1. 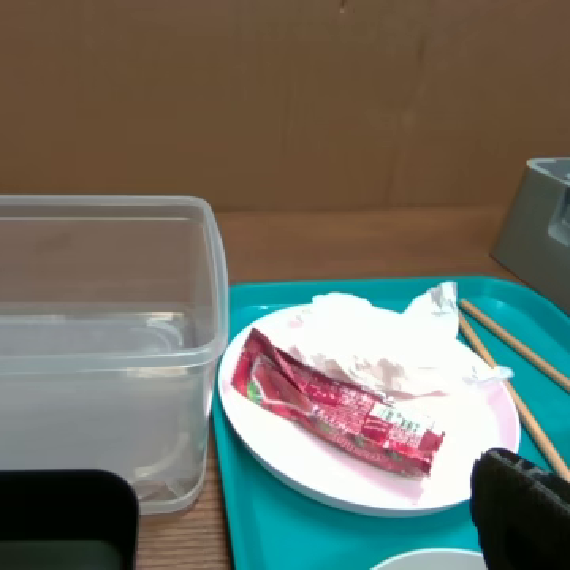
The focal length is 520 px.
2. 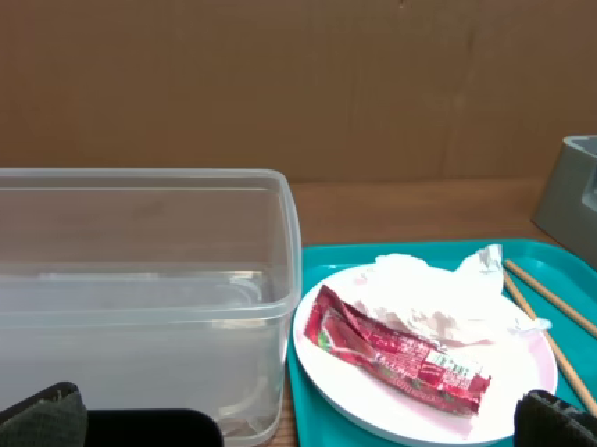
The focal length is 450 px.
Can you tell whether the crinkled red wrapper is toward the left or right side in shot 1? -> Right
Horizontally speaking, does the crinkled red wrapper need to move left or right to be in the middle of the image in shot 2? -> Left
